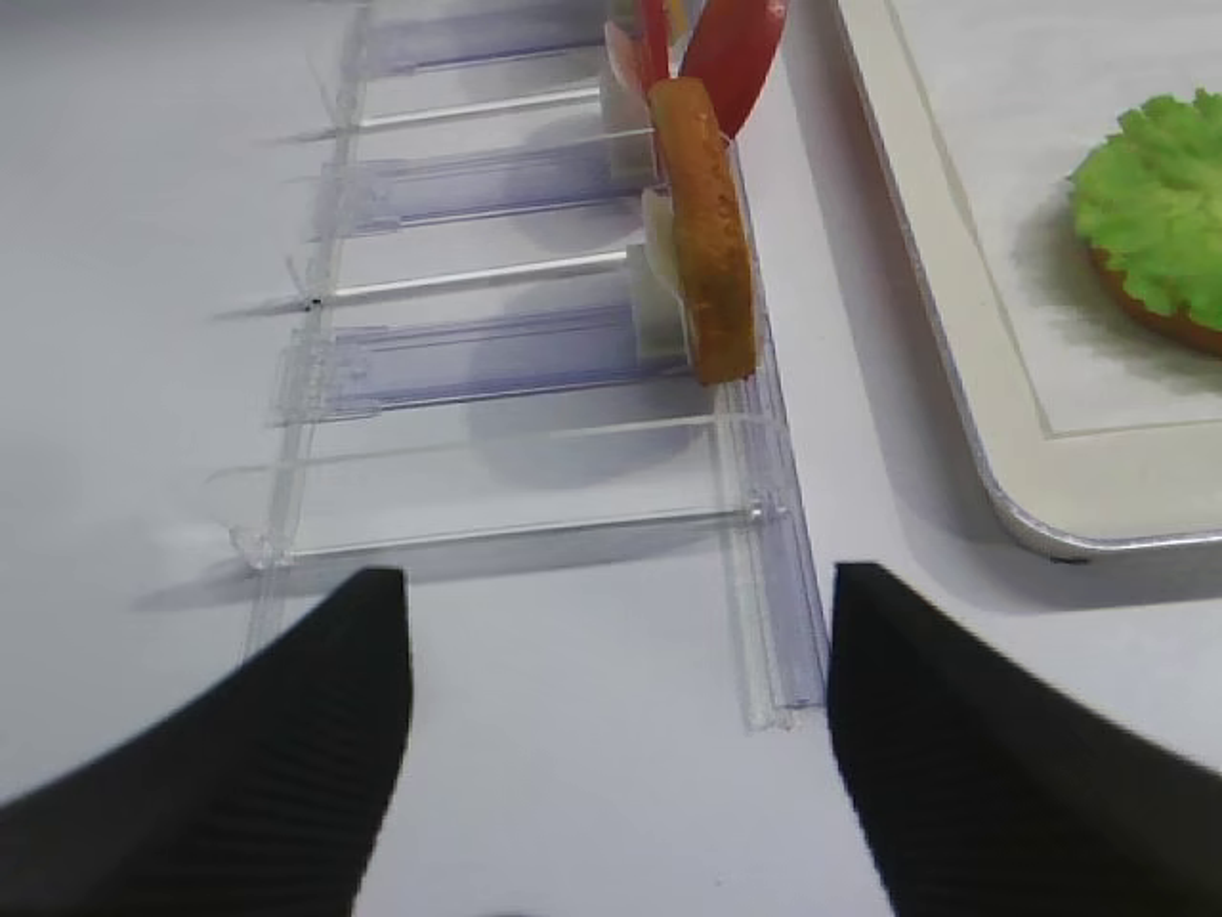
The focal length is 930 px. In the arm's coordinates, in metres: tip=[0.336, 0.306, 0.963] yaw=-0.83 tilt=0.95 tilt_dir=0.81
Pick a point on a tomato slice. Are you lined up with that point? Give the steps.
Tomato slice: pixel (736, 37)
Where the gripper would land if it went straight down: (669, 841)
Offset right in the image ≈ 0.038 m
Offset up in the image ≈ 0.269 m
Image right, in the arm's axes = (cos(yaw), sin(yaw)) = (cos(-0.83), sin(-0.83)) = (0.675, -0.738)
Image up, in the arm's axes = (-sin(yaw), cos(yaw)) = (0.738, 0.675)
Move = offset right · image right + offset up · image up = 0.038 · (0.675, -0.738) + 0.269 · (0.738, 0.675) = (0.224, 0.154) m
New position = tip + move = (0.336, 0.306) + (0.224, 0.154) = (0.560, 0.460) m
Distance to move = √(0.224² + 0.154²) = 0.272 m
Lined up (within 0.02 m)? 0.272 ≥ 0.02, so no
